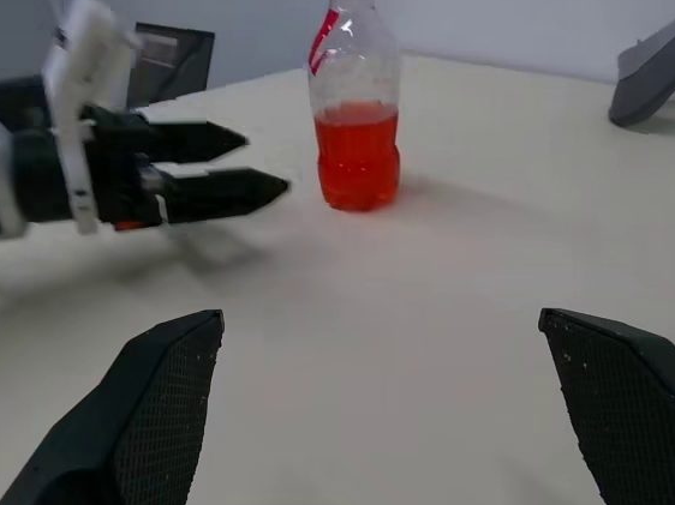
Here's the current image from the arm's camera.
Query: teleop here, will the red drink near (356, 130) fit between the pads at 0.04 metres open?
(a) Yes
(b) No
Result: b
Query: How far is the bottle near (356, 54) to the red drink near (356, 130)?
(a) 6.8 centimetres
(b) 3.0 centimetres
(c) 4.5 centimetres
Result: c
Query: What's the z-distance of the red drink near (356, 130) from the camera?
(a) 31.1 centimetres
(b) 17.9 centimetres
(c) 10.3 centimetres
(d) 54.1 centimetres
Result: a
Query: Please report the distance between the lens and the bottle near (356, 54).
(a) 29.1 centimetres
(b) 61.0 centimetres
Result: a
